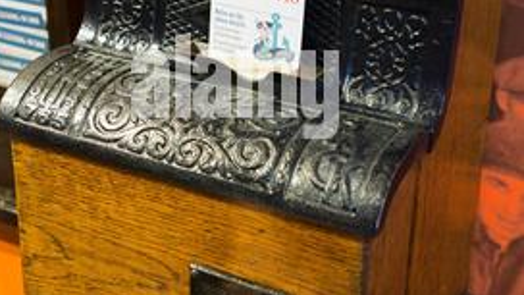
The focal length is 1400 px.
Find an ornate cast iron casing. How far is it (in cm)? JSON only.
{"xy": [245, 149], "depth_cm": 111.4}
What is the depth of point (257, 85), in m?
1.178
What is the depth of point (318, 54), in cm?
116.7
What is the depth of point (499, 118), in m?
1.345
